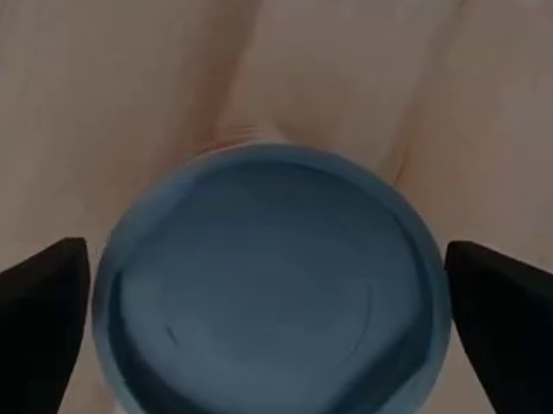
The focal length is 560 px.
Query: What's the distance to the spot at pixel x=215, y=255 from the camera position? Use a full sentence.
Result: The photo places the spot at pixel x=215, y=255 at a depth of 10.6cm.
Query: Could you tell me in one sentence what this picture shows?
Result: A round, blue-grey object with a raised rim sits between two black gripper fingers above a light wooden surface.
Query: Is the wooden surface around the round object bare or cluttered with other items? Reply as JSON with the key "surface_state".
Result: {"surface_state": "bare"}
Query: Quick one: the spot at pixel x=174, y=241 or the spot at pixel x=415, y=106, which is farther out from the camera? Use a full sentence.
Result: Looking at the spot at pixel x=415, y=106 and the spot at pixel x=174, y=241, the one further back is the spot at pixel x=415, y=106.
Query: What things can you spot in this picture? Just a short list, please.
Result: round blue-grey object, wooden surface, two black gripper fingers
